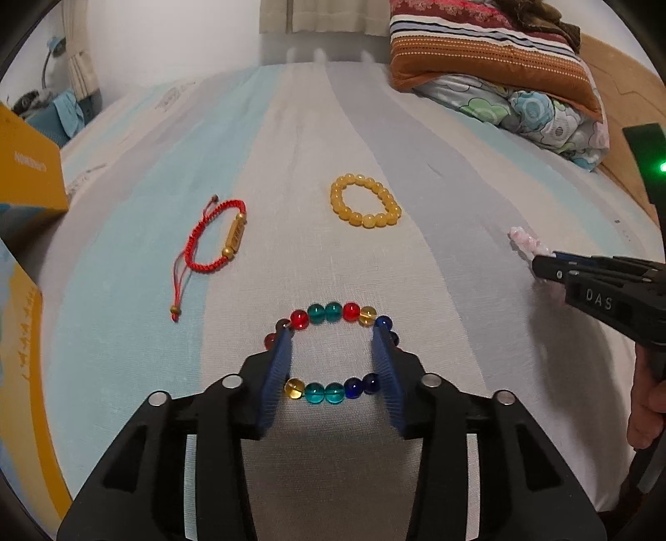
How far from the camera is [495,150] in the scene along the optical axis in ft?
1.166

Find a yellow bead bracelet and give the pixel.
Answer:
(365, 207)

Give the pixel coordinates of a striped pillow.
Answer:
(500, 71)

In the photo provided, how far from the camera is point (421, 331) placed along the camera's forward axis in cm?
13.3

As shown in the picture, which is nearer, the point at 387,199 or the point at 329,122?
the point at 387,199

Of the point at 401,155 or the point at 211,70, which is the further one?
the point at 211,70

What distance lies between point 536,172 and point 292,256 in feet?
1.487

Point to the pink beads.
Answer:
(525, 240)

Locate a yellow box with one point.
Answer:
(25,175)

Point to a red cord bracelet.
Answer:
(217, 235)

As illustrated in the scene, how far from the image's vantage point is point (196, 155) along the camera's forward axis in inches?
10.88

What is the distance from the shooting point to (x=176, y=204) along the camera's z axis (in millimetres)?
199

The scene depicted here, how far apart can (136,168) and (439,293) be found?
407 mm

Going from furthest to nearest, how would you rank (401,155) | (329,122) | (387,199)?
1. (329,122)
2. (401,155)
3. (387,199)

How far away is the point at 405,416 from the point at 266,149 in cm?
30.2

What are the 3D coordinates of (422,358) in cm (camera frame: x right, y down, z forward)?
(4.7, 4.4, 12.3)

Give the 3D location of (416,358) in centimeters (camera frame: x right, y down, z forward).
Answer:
(3.2, 3.2, 9.1)

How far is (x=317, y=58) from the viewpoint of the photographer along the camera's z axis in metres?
0.752

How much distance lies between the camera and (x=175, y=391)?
4.05 inches

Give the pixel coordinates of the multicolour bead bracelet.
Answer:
(333,313)

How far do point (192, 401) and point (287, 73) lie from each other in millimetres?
897

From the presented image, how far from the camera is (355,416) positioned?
10.5 centimetres

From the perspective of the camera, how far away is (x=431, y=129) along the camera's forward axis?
1.231 ft
